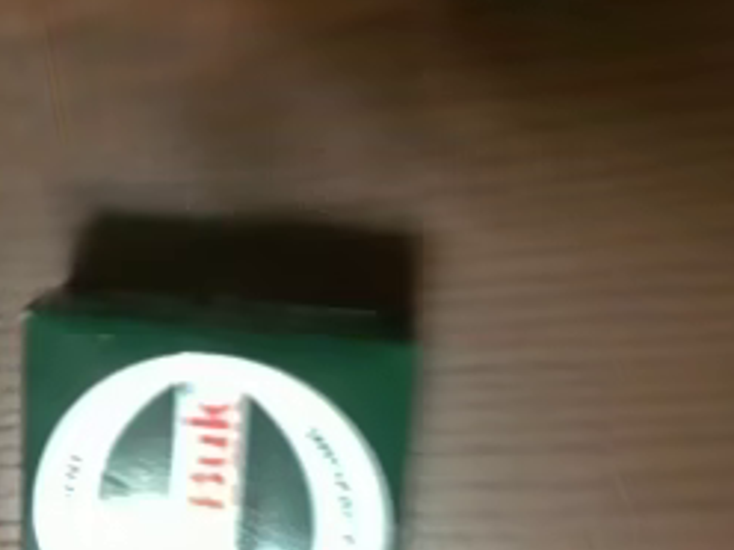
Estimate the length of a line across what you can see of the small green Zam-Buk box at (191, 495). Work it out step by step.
Real span ≈ 5.9 cm
Edge pixels: (27, 482), (399, 512)
Apparent span = √((399 - 27)² + (512 - 482)²) = 373 px
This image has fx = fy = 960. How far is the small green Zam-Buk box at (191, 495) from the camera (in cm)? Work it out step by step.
Depth = focal length · real span / apparent span = 960 · 5.9 / 373 = 15.2 cm
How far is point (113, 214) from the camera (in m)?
0.170
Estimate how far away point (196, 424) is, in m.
0.149
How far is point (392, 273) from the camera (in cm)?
16.6
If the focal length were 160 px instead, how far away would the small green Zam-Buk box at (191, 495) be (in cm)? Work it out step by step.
Depth = focal length · real span / apparent span = 160 · 5.9 / 373 = 2.5 cm
